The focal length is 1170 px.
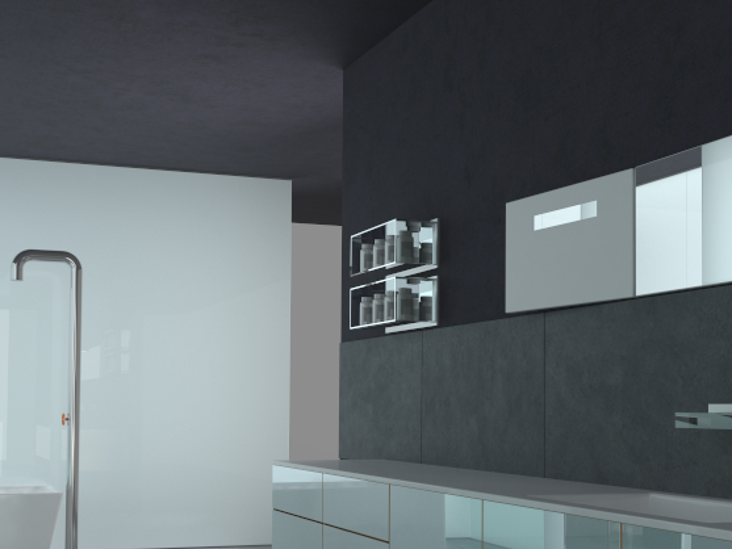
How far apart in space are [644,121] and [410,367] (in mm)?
2533

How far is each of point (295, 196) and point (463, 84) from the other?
685 centimetres

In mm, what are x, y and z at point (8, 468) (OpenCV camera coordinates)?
(-3384, 1832, 10870)

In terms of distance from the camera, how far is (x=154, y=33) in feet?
24.8

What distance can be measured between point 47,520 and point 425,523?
5.87 m

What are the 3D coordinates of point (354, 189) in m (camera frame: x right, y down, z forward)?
(-0.08, -0.58, 8.03)

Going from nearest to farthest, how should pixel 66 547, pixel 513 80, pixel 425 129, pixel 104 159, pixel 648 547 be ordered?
pixel 648 547 < pixel 513 80 < pixel 425 129 < pixel 66 547 < pixel 104 159

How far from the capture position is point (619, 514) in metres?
3.54

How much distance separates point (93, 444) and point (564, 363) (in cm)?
699

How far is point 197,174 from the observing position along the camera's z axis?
1184cm

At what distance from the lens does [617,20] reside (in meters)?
5.09

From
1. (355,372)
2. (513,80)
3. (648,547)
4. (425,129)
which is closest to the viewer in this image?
(648,547)

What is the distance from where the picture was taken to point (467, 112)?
6425mm

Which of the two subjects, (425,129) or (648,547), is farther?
(425,129)

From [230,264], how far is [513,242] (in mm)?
6613

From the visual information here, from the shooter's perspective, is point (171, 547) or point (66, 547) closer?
point (66, 547)

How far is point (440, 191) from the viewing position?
6.69m

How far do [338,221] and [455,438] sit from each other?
28.9 feet

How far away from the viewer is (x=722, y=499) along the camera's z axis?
13.6ft

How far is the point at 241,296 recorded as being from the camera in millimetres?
11875

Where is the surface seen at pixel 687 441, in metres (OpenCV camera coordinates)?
(1.22, 0.64, 4.41)

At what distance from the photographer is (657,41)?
15.8 ft

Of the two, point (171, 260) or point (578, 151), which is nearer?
point (578, 151)
